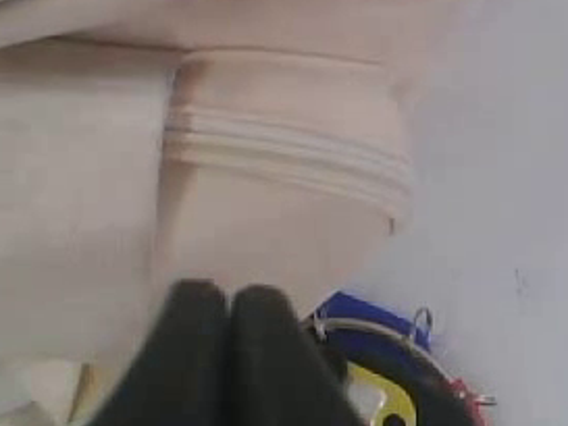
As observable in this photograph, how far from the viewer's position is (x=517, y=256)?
1.148 feet

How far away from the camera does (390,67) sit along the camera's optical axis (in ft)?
0.702

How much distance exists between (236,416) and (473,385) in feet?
0.832

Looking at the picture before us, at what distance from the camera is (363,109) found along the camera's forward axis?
21.2 cm

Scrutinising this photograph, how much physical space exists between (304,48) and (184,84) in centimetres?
2.6

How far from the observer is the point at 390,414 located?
321 millimetres

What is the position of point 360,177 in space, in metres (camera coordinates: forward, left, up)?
(0.213, -0.016, 0.007)

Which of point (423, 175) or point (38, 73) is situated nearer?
point (38, 73)

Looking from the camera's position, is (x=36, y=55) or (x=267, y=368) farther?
(x=36, y=55)

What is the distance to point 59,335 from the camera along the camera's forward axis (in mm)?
236

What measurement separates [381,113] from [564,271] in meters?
0.157

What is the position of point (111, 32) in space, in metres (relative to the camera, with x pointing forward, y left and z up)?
(0.211, 0.036, 0.038)

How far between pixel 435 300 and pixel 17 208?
0.566 feet

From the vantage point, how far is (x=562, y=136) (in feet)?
1.176

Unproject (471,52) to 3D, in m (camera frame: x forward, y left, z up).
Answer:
(0.367, -0.067, 0.057)

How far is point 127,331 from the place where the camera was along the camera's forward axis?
0.780 ft

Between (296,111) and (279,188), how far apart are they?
0.055 ft

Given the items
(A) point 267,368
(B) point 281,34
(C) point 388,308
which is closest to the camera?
(A) point 267,368

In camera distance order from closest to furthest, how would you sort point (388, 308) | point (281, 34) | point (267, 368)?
point (267, 368), point (281, 34), point (388, 308)

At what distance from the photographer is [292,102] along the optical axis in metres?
0.211

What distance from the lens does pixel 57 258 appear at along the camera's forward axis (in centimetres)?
22.0

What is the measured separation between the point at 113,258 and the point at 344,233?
1.97 inches
